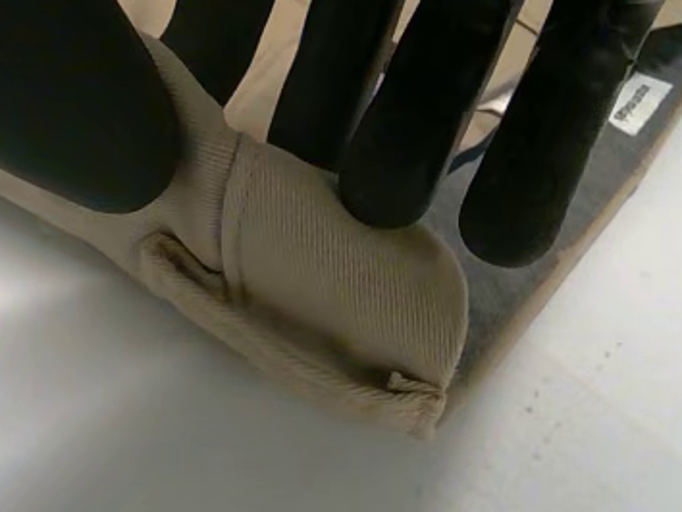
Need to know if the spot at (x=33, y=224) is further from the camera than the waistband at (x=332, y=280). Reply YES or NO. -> YES
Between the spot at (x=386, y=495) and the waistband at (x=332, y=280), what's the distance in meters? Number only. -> 0.044
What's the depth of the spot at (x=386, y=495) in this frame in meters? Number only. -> 0.142
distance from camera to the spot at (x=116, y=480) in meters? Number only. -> 0.125
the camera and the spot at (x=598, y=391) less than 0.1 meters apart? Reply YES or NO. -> NO
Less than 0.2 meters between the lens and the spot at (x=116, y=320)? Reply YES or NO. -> YES
